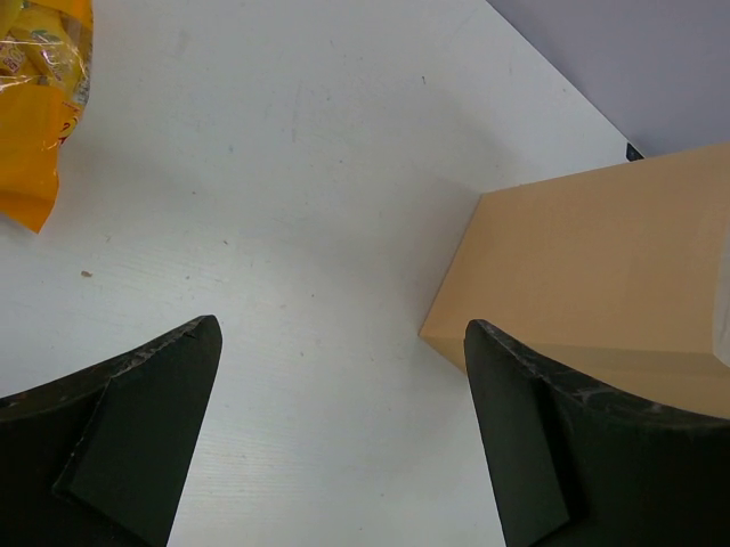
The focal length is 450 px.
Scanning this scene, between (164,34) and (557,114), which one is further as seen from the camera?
(557,114)

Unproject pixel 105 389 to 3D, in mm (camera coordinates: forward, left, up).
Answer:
(85, 48, -21)

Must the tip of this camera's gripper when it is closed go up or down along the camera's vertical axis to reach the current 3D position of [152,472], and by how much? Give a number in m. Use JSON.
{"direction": "down", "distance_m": 0.028}

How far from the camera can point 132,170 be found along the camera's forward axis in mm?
341

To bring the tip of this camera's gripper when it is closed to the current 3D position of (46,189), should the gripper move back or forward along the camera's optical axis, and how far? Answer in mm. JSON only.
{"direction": "forward", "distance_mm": 125}

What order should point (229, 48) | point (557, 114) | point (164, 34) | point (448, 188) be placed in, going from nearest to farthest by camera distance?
1. point (164, 34)
2. point (229, 48)
3. point (448, 188)
4. point (557, 114)

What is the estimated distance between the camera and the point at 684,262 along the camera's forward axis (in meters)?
0.31

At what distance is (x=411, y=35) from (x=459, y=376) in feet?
1.31

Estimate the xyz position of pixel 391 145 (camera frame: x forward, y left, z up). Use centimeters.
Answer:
(48.8, -3.9, 14.5)

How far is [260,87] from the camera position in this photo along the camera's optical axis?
1.326ft

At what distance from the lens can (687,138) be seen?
780 mm

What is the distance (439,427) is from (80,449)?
47.3 cm

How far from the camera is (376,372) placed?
0.46 meters

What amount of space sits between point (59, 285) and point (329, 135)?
26.8cm

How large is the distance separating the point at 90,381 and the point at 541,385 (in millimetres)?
91

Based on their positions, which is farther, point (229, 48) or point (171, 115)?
point (229, 48)

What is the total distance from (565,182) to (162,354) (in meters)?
0.46

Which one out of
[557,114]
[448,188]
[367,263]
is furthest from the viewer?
[557,114]

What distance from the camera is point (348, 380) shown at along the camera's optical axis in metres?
0.44

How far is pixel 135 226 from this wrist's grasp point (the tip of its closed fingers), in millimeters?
257

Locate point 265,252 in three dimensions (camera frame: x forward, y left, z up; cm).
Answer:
(39.9, 8.1, 2.3)

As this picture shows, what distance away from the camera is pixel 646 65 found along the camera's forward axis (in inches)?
25.57

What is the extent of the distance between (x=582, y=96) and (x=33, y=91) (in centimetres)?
74.9

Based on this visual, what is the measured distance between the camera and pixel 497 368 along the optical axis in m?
0.12

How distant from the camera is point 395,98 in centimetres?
49.4

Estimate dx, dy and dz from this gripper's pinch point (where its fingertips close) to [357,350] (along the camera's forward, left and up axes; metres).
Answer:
(0.299, -0.007, -0.056)

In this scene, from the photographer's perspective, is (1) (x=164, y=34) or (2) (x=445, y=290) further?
(2) (x=445, y=290)
